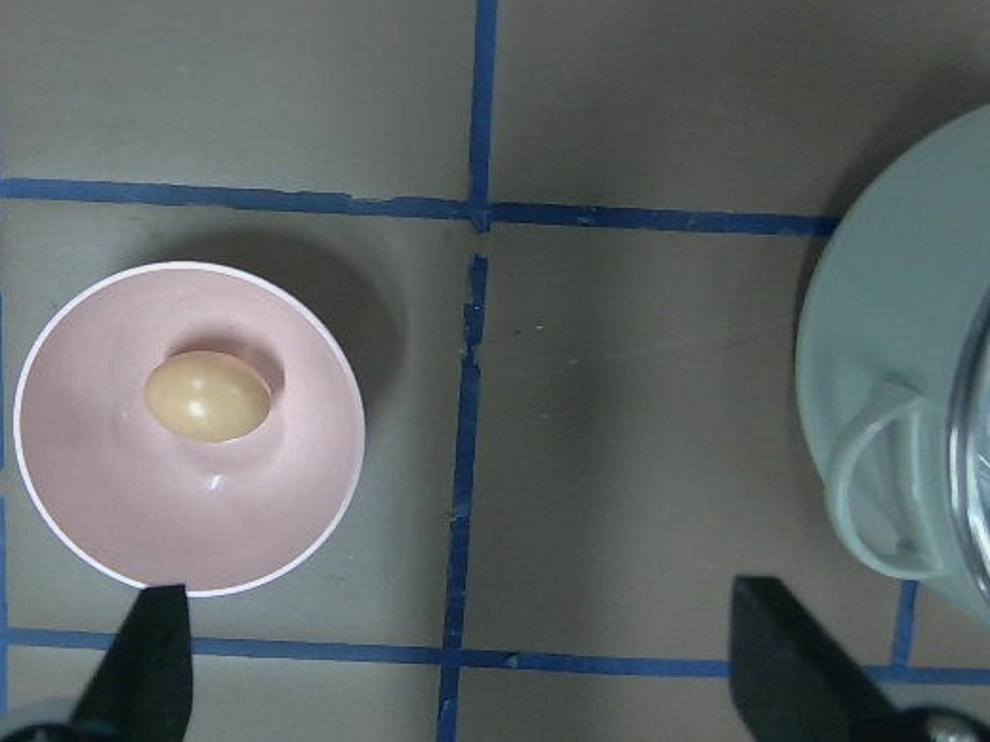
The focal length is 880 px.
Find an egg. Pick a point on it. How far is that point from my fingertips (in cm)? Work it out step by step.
Where the fingertips would meet: at (453, 604), depth ~ 16.0 cm
Egg: at (208, 397), depth ~ 40.5 cm
Forward = object depth - fingertip depth = 40.5 - 16.0 = 24.5 cm
Right of the fingertips ~ -9.3 cm
Down from the fingertips ~ -0.7 cm
Straight-line distance = sqrt(forward**2 + right**2 + down**2) = sqrt(24.5**2 + (-9.3)**2 + (-0.7)**2) = 26.2 cm
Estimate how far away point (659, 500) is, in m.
0.457
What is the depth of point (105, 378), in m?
0.427
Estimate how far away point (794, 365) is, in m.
0.446
